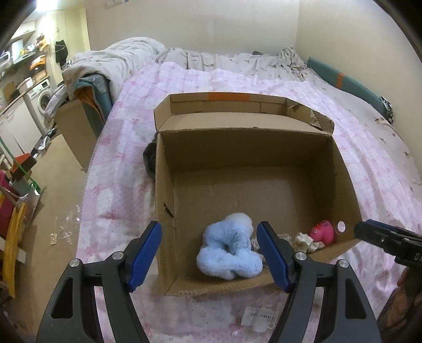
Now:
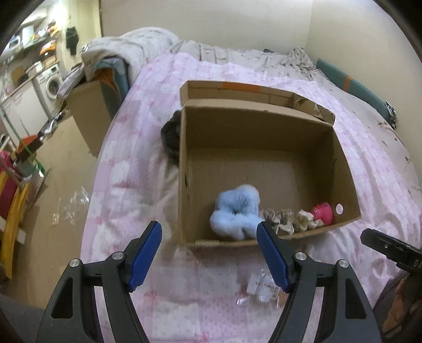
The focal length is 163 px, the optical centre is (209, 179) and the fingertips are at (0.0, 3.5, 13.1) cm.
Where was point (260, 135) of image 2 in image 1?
[250, 153]
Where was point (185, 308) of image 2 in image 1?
[180, 339]
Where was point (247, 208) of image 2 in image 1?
[237, 243]
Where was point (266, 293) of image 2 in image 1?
[263, 323]
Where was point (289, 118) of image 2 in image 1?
[282, 133]
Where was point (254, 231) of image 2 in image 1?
[244, 271]
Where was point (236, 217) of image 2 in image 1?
[225, 257]
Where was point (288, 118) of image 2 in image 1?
[281, 132]
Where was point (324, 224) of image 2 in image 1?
[325, 246]
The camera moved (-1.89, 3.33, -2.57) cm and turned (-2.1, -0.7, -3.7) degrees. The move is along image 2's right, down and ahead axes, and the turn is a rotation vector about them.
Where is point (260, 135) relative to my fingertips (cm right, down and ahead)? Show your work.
Same point in image 1: (250, 153)
Lens distortion: too large to triangulate
Depth ≈ 27.3 cm
Right of the camera ≈ 9.1 cm
Down from the camera ≈ -7.9 cm
From the fingertips = (right, down, depth) - fingertips = (9.1, -7.9, 27.3) - (0.0, 3.5, 13.1) = (9.1, -11.4, 14.2) cm
Would closing now pinch that exact spot? no
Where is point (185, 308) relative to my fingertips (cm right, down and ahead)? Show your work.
Same point in image 1: (180, 339)
Lens distortion: too large to triangulate
Depth ≈ 16.9 cm
Right of the camera ≈ -3.2 cm
Down from the camera ≈ 17.5 cm
From the fingertips = (right, down, depth) - fingertips = (-3.2, 17.5, 16.9) - (0.0, 3.5, 13.1) = (-3.2, 14.0, 3.8) cm
Would closing now pinch that exact spot? no
